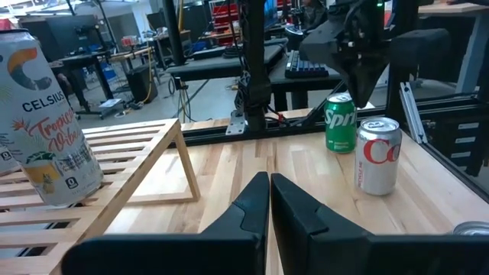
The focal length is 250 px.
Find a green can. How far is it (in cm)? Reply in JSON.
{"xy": [340, 110], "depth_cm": 50.2}
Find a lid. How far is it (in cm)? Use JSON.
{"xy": [376, 124], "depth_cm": 39.2}
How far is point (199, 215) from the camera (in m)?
0.45
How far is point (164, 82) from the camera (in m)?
4.93
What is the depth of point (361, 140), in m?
0.40
